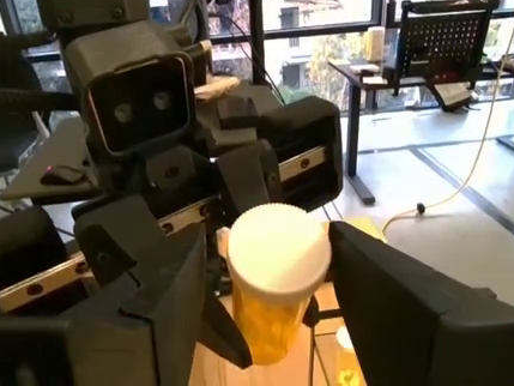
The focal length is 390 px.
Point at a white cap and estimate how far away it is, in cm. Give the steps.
Location: (278, 258)
Edge pixels: (228, 254), (330, 254)
Size in pixels = 330 - 228 = 102 px
True size ≈ 2.6 cm
Depth = focal length × true size / size in pixels = 390 × 2.6 / 102 = 9.9 cm
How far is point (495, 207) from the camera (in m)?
2.320
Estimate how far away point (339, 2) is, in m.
3.489
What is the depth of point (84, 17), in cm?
20.4
